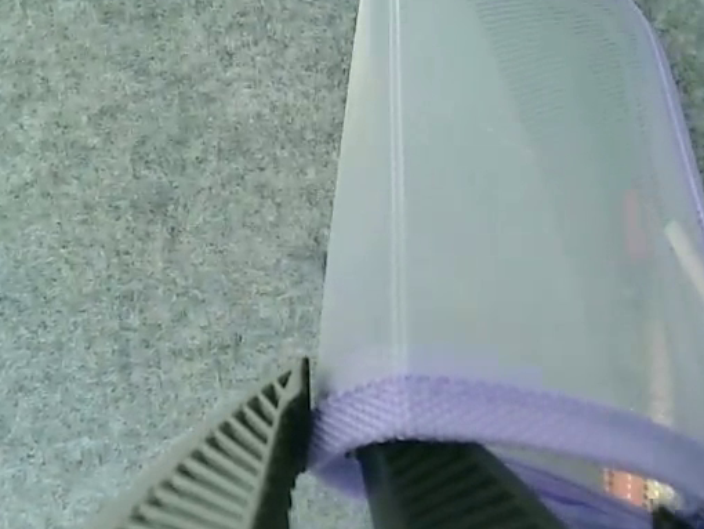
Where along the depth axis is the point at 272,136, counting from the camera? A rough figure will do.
About 26cm
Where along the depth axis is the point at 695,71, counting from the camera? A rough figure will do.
About 26cm
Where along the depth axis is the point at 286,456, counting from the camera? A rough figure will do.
About 11cm
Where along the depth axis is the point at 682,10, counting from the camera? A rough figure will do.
About 26cm
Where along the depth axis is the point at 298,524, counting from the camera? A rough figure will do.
About 27cm
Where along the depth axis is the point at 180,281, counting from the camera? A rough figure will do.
About 26cm
